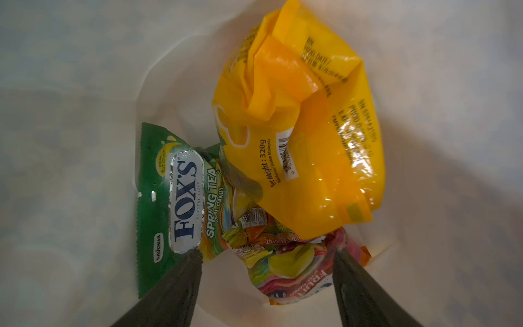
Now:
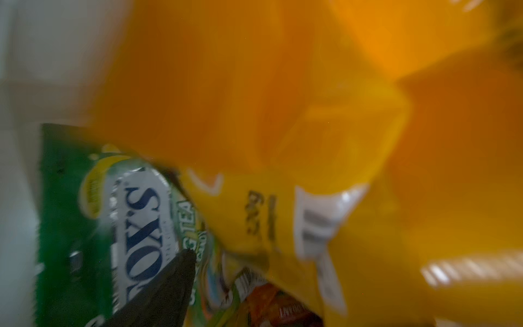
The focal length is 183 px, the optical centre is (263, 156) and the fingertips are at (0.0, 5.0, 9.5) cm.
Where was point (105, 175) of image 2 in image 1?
[168, 152]
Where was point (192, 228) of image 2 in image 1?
[215, 186]
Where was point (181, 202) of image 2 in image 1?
[209, 169]
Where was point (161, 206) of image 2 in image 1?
[197, 173]
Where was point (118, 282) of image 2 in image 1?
[170, 216]
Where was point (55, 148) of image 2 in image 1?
[147, 135]
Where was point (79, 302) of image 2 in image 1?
[154, 220]
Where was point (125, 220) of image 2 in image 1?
[177, 179]
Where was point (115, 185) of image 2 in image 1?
[173, 159]
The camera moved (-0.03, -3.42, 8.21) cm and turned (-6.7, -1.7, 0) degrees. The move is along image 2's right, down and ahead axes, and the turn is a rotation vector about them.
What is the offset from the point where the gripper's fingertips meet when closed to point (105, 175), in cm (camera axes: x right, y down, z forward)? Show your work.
Same point in image 1: (168, 152)
Lens distortion: small
Corrected for the turn = (168, 152) rotated by (6.7, 1.7, 0) degrees = (174, 131)
Shift in x = 174 - 105 = 69 px
Pixels from centre = 174 - 263 = -89 px
Depth = (focal length * move right - pixels from centre * move ahead) / shift = (183 * (-0.03) - (-89) * 8.21) / 69 = (-5.49 - (-730.69)) / 69 = 725.2 / 69 = 10.5 cm
Right of the camera = (x - centre x) * depth / focal length = (105 - 263) * 10.5 / 183 = -9.1 cm
Down from the camera = (y - centre y) * depth / focal length = (175 - 156) * 10.5 / 183 = 1.1 cm
Offset = (right, down, depth) - fingertips = (-9.1, 1.1, 10.5) - (0.0, 5.0, 9.5) = (-9.1, -3.9, 1.0) cm
If I closed now, would that point be between the fingertips? no
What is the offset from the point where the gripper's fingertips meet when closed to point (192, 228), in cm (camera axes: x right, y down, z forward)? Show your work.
Same point in image 1: (215, 186)
Lens distortion: small
Corrected for the turn = (215, 186) rotated by (6.7, 1.7, 0) degrees = (221, 164)
Shift in y = 164 - 228 = -64 px
Pixels from centre = 164 - 156 = 8 px
Depth = (focal length * move down - pixels from centre * move ahead) / shift = (183 * (-3.42) - 8 * 8.21) / (-64) = (-625.86 - 65.68) / (-64) = -691.54 / (-64) = 10.8 cm
Right of the camera: about -4.2 cm
Down from the camera: about 4.0 cm
Offset = (right, down, depth) - fingertips = (-4.2, 4.0, 10.8) - (0.0, 5.0, 9.5) = (-4.2, -1.0, 1.3) cm
If I closed now, would that point be between the fingertips? no
